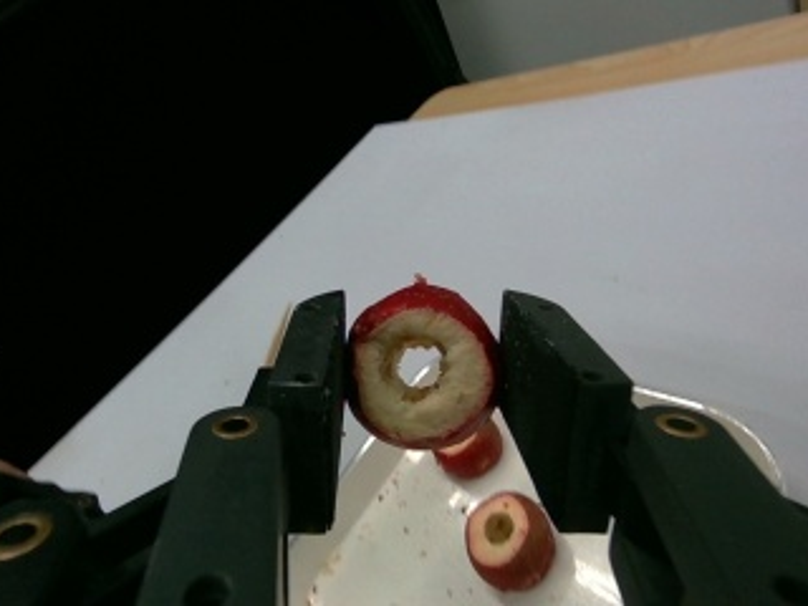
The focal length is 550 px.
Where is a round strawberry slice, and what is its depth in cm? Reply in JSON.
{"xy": [422, 415], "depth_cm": 8.4}
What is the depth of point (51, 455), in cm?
47.4
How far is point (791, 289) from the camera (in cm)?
21.1
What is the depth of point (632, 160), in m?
0.323
